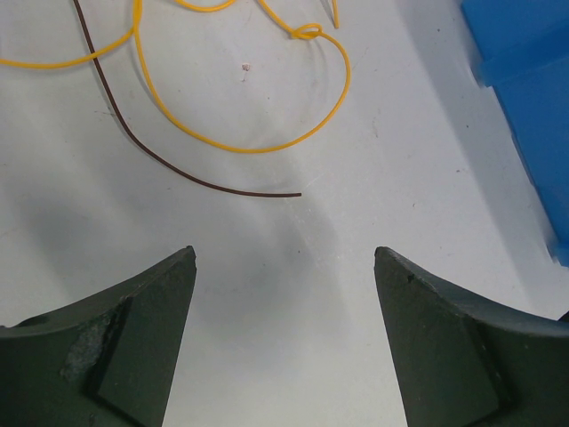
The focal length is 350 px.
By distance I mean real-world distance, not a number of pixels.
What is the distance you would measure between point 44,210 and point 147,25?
0.10 metres

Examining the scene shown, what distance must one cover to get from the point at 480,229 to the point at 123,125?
219 mm

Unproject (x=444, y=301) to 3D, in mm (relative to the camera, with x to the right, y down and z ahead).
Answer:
(40, 22, 89)

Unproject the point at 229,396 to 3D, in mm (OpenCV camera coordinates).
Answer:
(-30, 94, 180)

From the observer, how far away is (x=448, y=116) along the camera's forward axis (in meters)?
0.22

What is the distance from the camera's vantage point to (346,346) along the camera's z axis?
0.20 metres

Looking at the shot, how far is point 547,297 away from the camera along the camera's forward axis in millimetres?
243

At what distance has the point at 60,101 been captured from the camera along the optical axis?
156mm

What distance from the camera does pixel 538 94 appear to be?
0.661 ft

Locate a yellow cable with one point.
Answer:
(242,149)

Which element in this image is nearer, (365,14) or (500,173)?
(365,14)

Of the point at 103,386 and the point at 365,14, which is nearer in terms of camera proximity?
the point at 103,386

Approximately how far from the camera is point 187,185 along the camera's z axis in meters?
0.17

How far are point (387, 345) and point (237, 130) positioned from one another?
5.95 inches

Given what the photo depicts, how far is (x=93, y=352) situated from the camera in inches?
2.86

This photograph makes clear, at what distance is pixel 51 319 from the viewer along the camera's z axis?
0.08 meters

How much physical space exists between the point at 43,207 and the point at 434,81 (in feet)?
0.73

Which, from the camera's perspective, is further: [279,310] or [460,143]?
[460,143]
